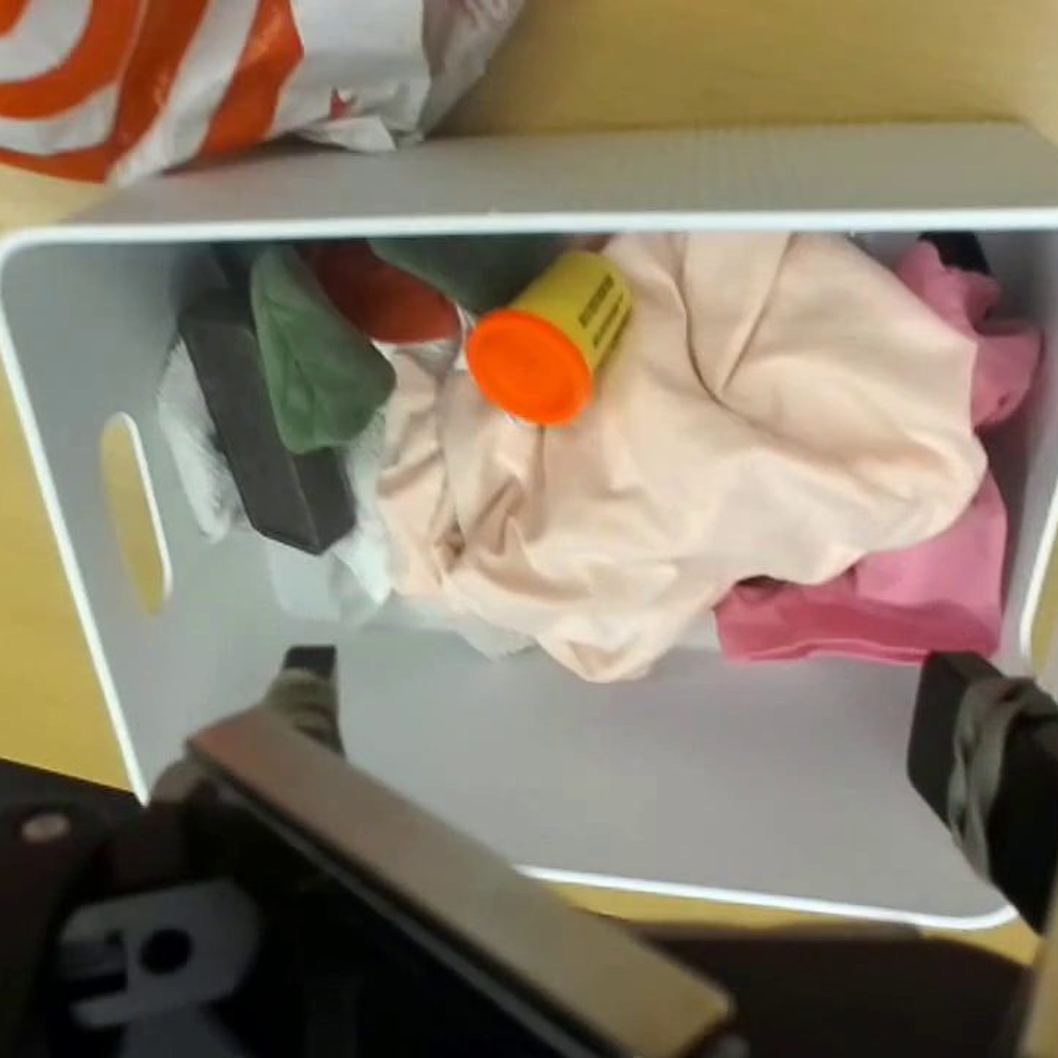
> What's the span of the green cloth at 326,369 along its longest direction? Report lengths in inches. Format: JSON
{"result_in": 2.6}
